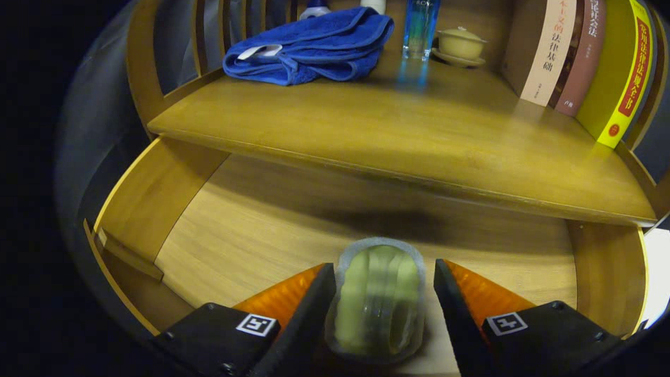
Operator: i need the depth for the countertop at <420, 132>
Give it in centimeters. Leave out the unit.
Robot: 13.8
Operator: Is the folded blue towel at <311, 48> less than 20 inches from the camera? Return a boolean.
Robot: true
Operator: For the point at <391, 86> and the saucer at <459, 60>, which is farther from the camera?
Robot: saucer at <459, 60>
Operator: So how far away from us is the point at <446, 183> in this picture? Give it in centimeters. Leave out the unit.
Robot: 10.8
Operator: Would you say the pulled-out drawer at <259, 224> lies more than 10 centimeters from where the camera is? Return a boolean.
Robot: true
